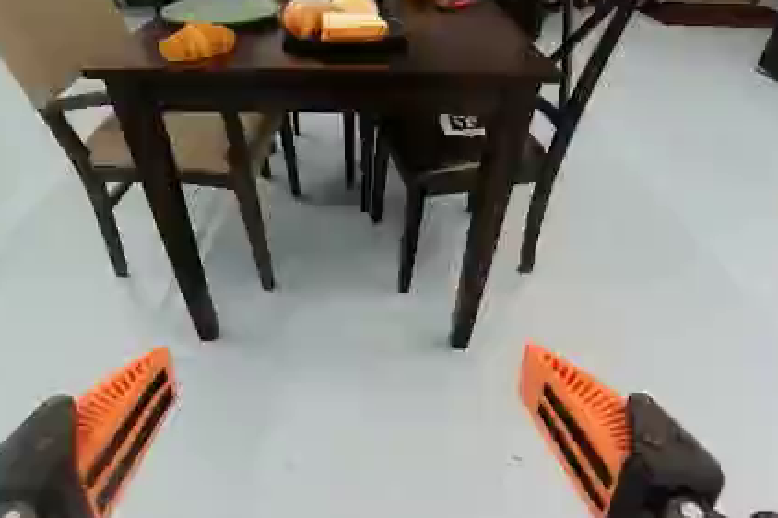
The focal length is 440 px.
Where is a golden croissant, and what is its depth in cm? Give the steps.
Position in the image: (198, 45)
Opposite edges: (159, 43), (235, 43)
Size in pixels = 235 - 159 = 76 px
Real size ≈ 12.6 cm
Depth = focal length * real size / size in pixels = 440 * 12.6 / 76 = 72.9 cm
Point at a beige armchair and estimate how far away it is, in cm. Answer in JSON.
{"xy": [54, 17], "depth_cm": 101.2}
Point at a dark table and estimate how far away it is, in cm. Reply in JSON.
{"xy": [351, 83], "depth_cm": 73.2}
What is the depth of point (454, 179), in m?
1.077
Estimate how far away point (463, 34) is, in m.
0.874
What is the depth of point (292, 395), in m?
1.083
